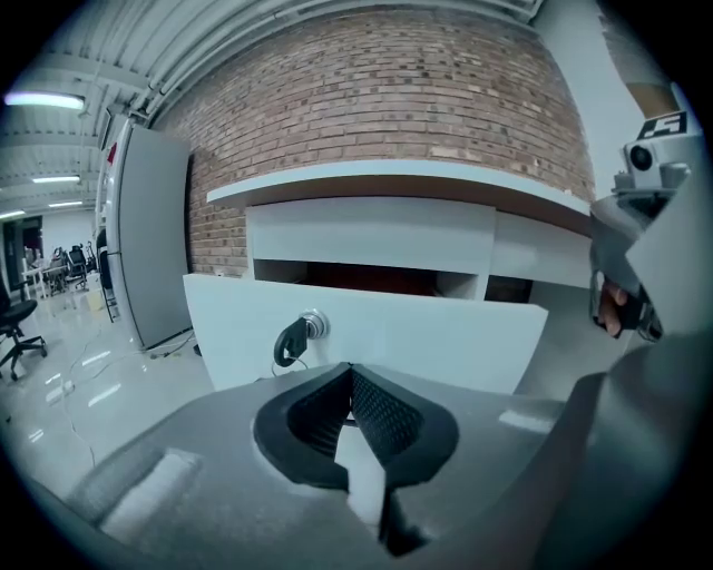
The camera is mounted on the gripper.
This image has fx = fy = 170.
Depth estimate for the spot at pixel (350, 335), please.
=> Approximately 4.6 in.
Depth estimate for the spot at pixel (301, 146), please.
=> Approximately 26.8 in.
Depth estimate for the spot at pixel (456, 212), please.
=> Approximately 6.3 in.
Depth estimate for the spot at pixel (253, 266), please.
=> Approximately 9.1 in.
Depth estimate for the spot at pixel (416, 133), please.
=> Approximately 22.0 in.
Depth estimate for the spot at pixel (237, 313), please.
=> Approximately 5.2 in.
